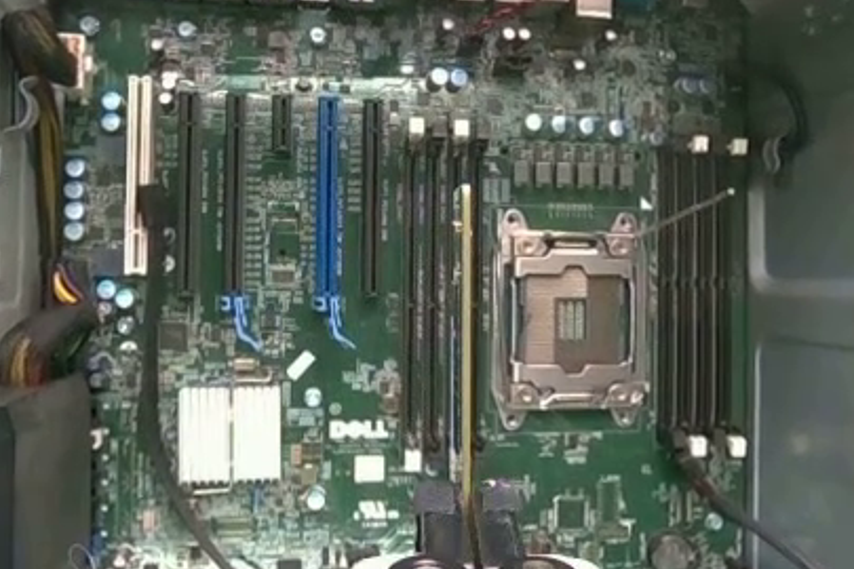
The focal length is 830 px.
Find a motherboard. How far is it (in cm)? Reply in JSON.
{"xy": [452, 243], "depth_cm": 38.8}
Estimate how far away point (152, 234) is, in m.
0.351
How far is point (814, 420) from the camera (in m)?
0.362
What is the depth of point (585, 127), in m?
0.394
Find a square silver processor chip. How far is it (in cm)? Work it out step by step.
Position in the image: (572, 352)
Endpoints: (571, 232), (571, 409)
Size in the image = 409 - 232 = 177 px
Real size ≈ 8.4 cm
Depth = focal length * real size / size in the image = 830 * 8.4 / 177 = 39.4 cm
